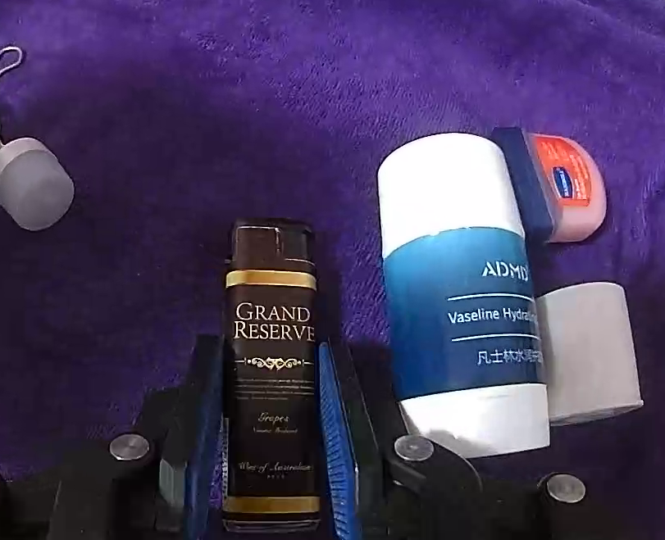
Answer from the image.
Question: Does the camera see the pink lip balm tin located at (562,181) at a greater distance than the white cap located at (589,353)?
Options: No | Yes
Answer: Yes

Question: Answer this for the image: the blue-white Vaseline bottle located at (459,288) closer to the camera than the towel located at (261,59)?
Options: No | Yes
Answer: Yes

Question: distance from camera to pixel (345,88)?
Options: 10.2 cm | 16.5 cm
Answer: 16.5 cm

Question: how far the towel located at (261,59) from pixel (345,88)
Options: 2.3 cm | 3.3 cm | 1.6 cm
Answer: 3.3 cm

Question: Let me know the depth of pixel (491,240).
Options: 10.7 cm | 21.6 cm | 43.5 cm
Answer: 10.7 cm

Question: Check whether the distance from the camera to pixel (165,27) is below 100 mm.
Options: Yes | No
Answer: No

